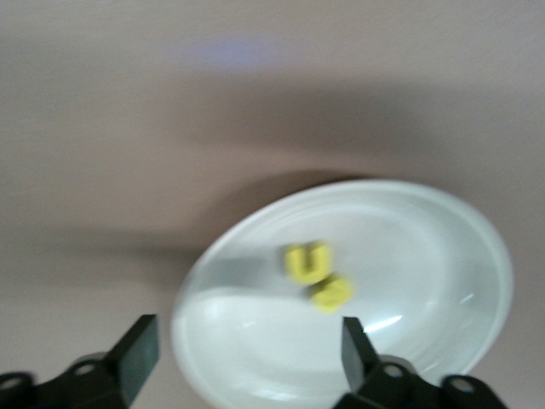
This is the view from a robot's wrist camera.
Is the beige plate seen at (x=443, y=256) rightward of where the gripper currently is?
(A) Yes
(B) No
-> A
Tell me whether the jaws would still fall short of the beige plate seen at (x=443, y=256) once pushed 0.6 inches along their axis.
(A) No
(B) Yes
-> B
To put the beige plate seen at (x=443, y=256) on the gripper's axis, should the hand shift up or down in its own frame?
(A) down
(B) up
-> B
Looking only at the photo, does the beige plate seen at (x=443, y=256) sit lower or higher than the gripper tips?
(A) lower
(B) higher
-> B
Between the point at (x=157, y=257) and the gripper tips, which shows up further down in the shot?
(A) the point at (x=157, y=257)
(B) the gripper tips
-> B
